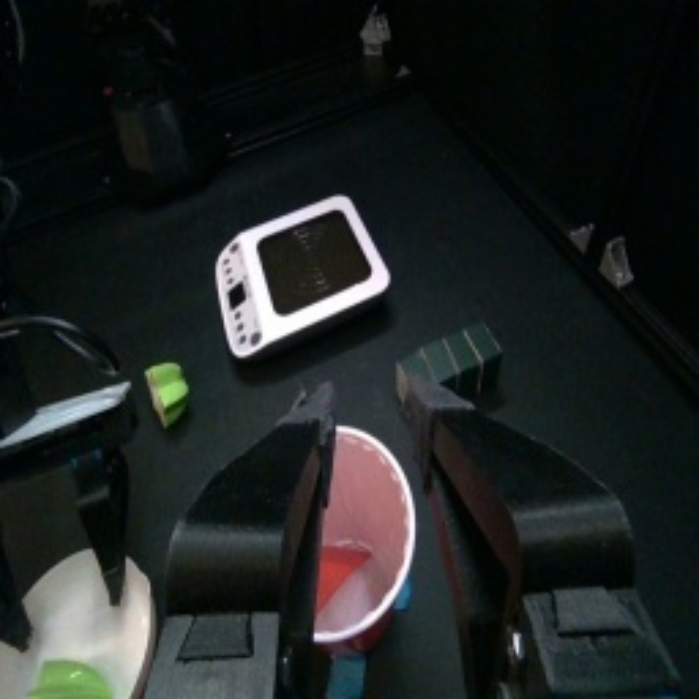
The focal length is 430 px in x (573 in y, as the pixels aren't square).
### Is the red cup at [356, 561] nearer to the point the photo was taken from than the black block at [462, 364]? (Y/N)
Y

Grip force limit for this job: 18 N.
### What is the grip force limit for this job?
18 N

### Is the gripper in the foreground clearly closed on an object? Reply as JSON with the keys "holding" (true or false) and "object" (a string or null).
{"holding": false, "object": null}

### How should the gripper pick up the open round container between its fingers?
Gently by the rim, keeping it upright

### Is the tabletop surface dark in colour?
Yes, it is dark

### What is the distance between the camera and pixel [572, 386]? [centimeters] Number only.
42.5

### Is pixel [176, 206] further back in the scene than pixel [419, 247]? (Y/N)
Y

### Estimate the extra distance from the camera to pixel [359, 563] compared with pixel [227, 563]. [centimeters] Number only.
27.6

